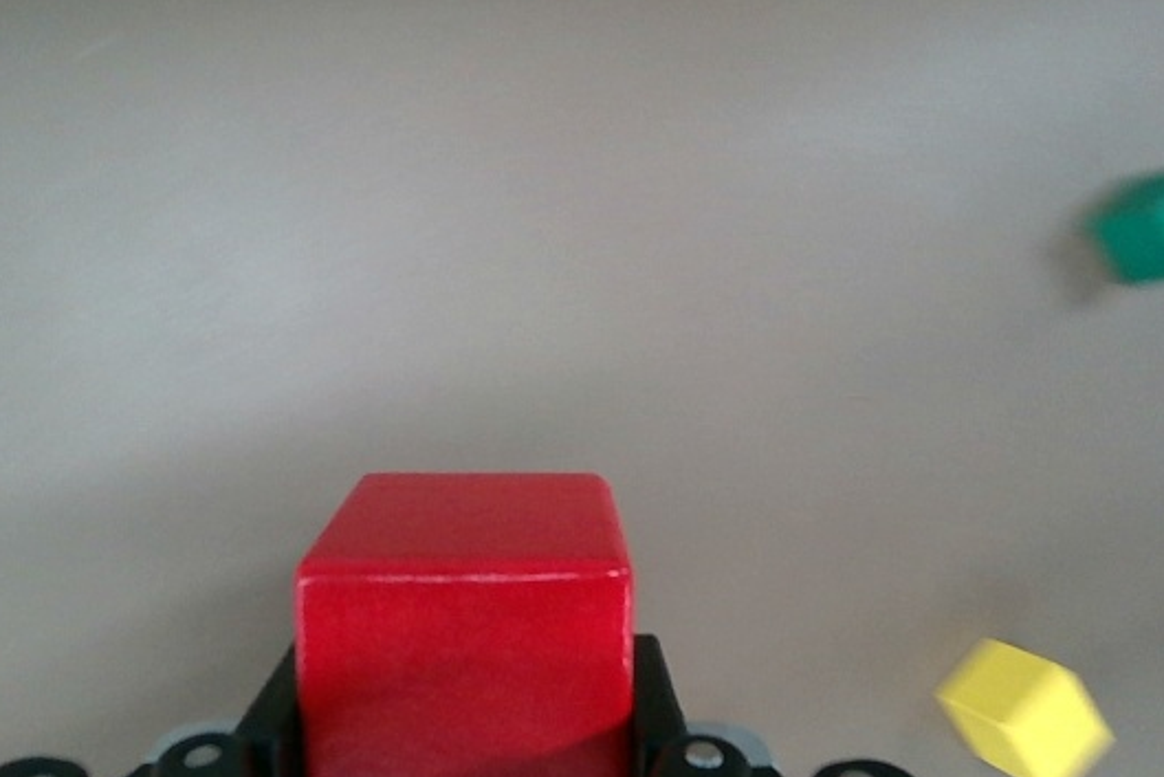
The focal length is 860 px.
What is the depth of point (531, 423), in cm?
41.2
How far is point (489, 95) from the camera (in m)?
0.408
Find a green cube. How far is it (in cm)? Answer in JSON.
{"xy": [1160, 230], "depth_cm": 48.2}
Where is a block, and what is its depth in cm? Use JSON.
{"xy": [465, 599], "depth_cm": 12.2}
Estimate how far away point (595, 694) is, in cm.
12.4
